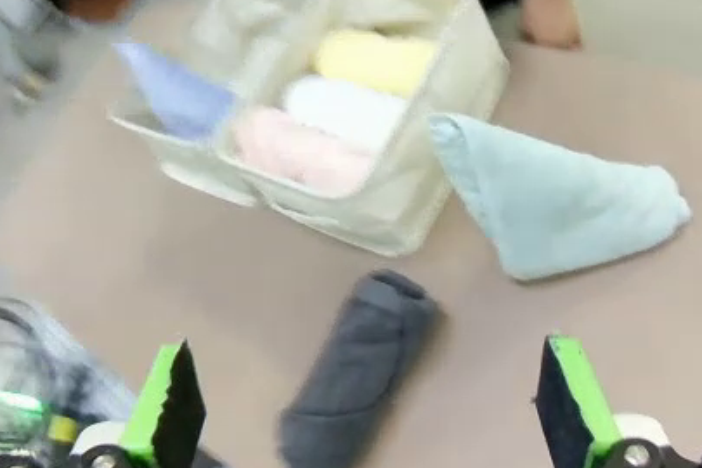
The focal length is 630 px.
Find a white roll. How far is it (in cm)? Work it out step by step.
Pixel: (347, 106)
Edge pixels: (330, 133), (353, 83)
Size in pixels = √((353 − 330)² + (133 − 83)²) = 55 px
Actual size ≈ 6.4 cm
Depth = focal length × actual size ÷ size in pixels = 630 × 6.4 ÷ 55 = 73.3 cm
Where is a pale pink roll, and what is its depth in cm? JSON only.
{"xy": [292, 146], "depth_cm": 69.6}
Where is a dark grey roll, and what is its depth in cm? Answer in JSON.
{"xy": [357, 371], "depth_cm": 54.6}
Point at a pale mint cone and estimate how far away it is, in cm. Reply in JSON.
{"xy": [557, 198], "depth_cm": 51.8}
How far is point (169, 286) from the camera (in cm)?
78.2
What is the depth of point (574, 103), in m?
0.684
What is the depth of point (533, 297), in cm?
58.6
